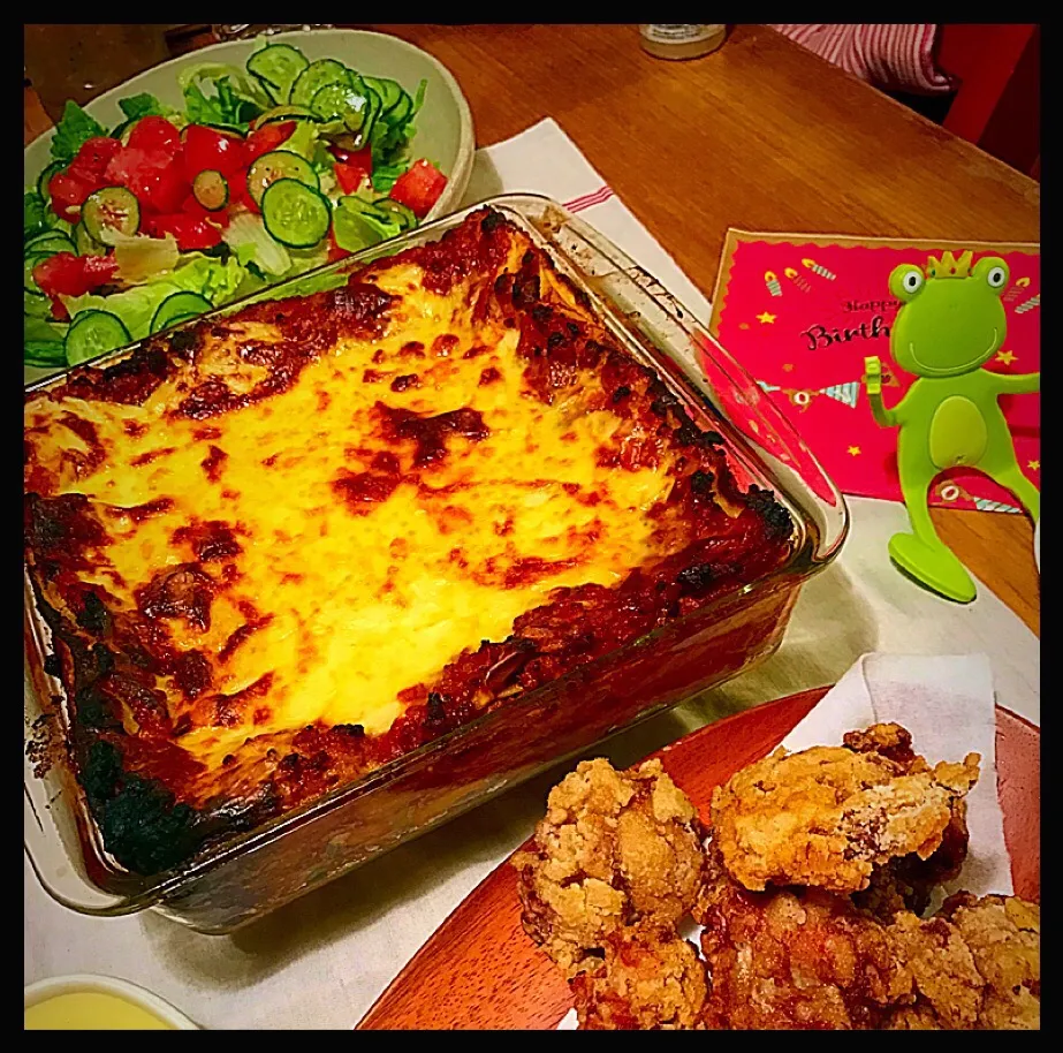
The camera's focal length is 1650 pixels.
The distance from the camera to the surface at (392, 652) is forty-nine centimetres.
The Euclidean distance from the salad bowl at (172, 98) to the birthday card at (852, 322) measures thirty-five centimetres.
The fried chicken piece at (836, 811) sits forty-four centimetres from the camera.
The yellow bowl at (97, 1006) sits forty-six centimetres from the camera.
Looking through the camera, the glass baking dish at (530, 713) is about forty-seven centimetres away.
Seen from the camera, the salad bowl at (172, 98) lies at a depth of seventy-eight centimetres.
